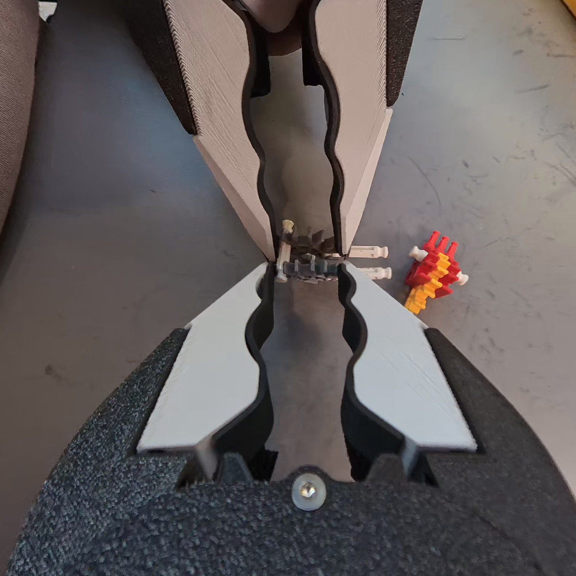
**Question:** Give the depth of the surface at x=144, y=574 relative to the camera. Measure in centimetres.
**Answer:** 4.3 cm

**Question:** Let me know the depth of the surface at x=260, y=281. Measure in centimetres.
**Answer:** 12.0 cm

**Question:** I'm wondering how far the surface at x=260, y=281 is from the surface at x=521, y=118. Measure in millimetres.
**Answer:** 214 mm

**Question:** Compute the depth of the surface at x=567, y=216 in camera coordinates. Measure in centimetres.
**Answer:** 18.2 cm

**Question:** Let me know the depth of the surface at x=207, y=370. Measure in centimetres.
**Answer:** 8.1 cm

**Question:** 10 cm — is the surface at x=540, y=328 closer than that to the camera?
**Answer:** no

